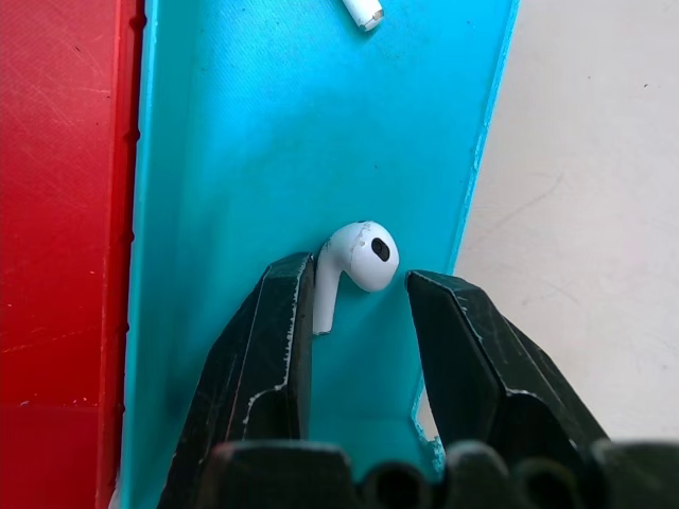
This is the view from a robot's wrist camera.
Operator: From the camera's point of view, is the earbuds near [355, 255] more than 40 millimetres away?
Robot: Yes.
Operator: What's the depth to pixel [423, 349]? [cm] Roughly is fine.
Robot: 9 centimetres.
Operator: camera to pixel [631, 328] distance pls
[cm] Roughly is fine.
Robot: 13 centimetres.
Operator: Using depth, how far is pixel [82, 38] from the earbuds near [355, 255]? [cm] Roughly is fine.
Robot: 7 centimetres.
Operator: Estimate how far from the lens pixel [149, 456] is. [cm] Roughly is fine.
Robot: 8 centimetres.
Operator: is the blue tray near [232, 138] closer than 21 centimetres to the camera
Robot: Yes.
